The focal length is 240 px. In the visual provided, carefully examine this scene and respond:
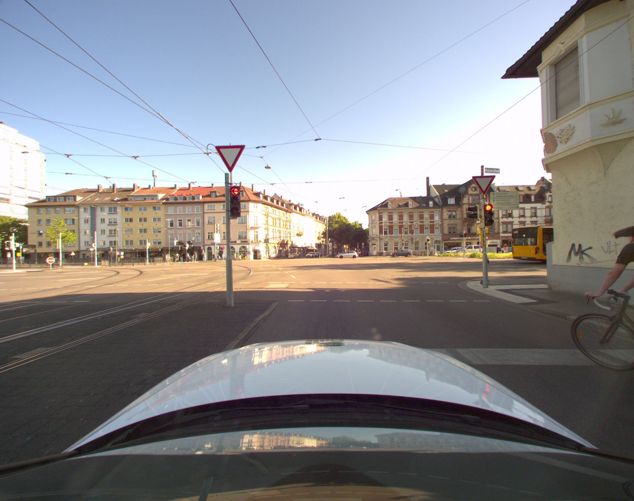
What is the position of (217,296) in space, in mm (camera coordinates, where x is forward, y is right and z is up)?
(7787, -3399, -1524)

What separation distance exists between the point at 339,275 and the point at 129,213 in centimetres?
6680

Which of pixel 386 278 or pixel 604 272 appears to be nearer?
pixel 604 272

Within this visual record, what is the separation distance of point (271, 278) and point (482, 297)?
936 centimetres

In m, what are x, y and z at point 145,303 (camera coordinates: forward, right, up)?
(6.78, -5.02, -1.54)

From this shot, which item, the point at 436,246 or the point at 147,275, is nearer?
the point at 147,275

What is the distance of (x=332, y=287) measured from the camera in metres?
9.37

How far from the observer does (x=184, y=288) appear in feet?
32.0

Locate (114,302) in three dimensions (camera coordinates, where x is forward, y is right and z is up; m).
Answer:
(7.14, -6.24, -1.57)

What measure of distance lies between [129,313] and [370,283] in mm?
8250

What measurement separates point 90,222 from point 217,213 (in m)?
31.2

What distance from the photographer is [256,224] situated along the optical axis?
59.3 metres

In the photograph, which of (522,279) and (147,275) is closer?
(522,279)

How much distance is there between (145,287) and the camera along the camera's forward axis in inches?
399

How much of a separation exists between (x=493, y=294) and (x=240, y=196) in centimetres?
846

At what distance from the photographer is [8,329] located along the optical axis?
4.60 m

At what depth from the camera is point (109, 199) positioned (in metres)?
60.0

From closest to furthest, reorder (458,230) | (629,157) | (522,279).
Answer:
(629,157)
(522,279)
(458,230)

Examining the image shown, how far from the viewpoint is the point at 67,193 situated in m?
63.7

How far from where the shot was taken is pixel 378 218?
57.6 m

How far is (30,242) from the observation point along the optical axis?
58972 millimetres

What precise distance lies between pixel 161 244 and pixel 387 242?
5567cm

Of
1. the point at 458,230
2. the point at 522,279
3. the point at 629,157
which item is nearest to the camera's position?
the point at 629,157
